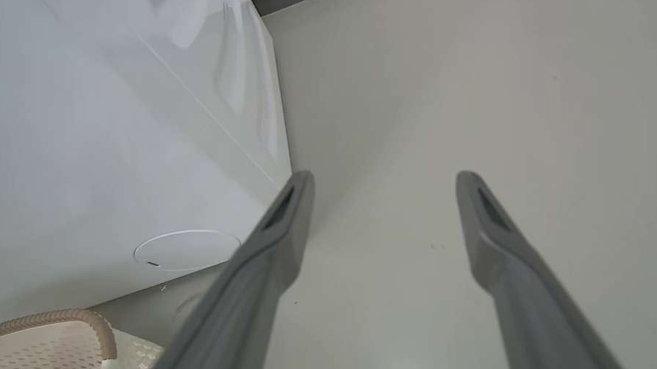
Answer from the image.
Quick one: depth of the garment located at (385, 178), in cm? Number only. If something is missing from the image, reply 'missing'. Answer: missing
Locate the floor with one point. If something is missing from the image, reply 'missing'. Answer: (385, 183)
Point to the basket, then give the depth in cm. If something is missing from the image, reply 'missing'. Answer: (22, 326), 41.2 centimetres
Is the spot at pixel (382, 249) more distant from the camera than 20 centimetres? Write 1 for yes and 0 for no. Answer: 1
